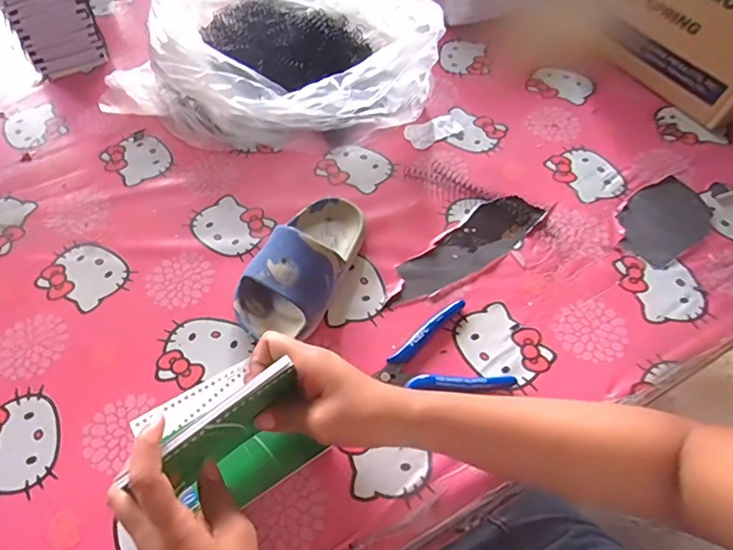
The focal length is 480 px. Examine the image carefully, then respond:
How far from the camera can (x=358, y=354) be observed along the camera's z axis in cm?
44.3

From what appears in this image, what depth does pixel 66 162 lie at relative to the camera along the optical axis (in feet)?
1.760

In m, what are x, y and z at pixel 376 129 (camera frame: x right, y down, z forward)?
(0.009, -0.176, 0.592)

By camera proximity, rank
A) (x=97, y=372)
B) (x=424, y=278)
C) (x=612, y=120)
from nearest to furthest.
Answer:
(x=97, y=372) < (x=424, y=278) < (x=612, y=120)

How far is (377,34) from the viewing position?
0.666 m

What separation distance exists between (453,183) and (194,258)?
0.301 m

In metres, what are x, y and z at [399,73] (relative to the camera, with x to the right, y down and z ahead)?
(0.032, -0.221, 0.538)

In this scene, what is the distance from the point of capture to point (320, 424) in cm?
32.2

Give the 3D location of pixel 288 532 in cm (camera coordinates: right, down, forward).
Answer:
(-6.0, 19.3, 36.0)

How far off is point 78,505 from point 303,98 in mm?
457

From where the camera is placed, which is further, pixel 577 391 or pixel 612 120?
pixel 612 120

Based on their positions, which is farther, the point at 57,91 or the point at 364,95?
the point at 57,91

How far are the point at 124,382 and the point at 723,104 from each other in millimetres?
739

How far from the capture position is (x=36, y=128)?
559mm

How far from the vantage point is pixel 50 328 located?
1.389 ft

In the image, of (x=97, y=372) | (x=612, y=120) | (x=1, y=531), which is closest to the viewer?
(x=1, y=531)

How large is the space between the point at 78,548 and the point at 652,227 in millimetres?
620

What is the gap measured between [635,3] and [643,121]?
5.85 inches

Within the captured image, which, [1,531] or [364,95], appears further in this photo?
[364,95]

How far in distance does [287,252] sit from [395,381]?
5.79 inches

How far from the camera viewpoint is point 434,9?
0.548 meters

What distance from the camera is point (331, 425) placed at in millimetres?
323

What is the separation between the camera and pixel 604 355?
1.544ft
